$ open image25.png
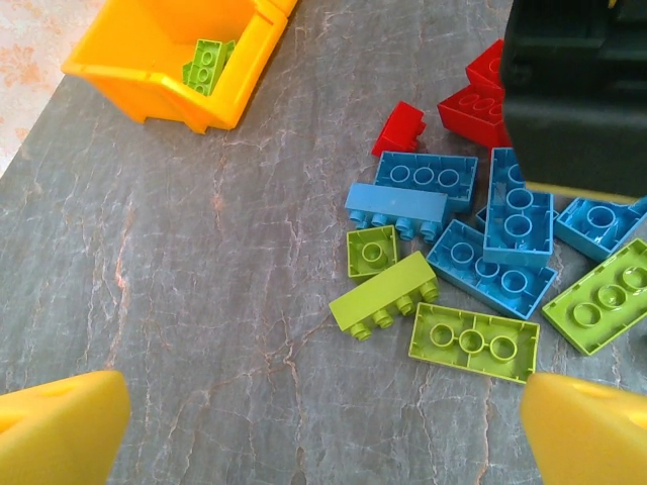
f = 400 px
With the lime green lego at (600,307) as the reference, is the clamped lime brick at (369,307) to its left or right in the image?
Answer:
left
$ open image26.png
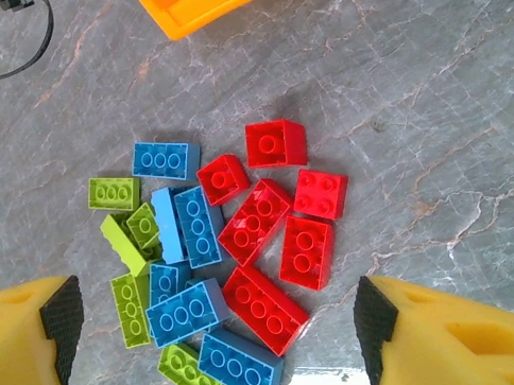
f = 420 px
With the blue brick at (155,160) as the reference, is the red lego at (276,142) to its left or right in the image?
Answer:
right
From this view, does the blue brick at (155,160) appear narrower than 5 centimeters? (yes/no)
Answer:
yes
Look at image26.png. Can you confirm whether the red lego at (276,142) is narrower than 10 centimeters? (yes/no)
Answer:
yes
